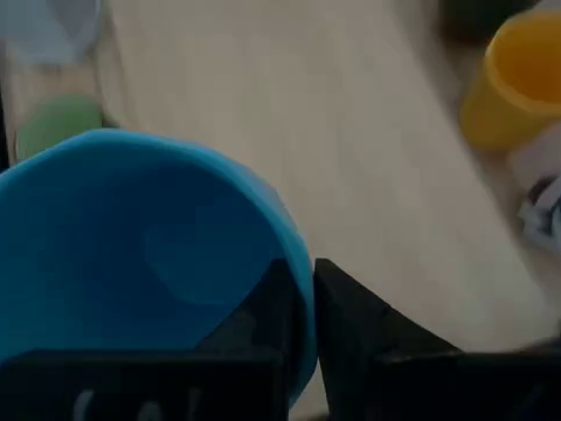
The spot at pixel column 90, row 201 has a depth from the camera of 127 mm.
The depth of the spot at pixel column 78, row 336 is 123 mm.
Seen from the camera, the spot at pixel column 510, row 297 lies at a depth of 342 mm.
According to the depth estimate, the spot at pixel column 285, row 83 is 431 mm from the camera.
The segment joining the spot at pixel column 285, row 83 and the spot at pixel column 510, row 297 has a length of 313 mm.
